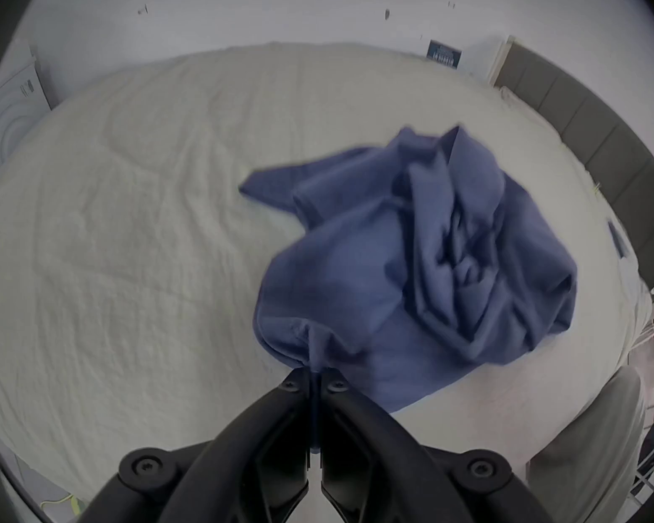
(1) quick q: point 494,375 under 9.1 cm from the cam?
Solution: No.
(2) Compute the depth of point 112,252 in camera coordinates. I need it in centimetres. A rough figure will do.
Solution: About 15 cm.
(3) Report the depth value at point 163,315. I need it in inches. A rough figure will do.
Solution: Roughly 5 in.
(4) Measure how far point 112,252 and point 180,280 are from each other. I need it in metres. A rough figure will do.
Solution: 0.08 m
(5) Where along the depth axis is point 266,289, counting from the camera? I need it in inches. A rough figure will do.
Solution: 6 in or so.
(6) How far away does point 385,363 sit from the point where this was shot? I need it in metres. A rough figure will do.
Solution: Maybe 0.15 m.
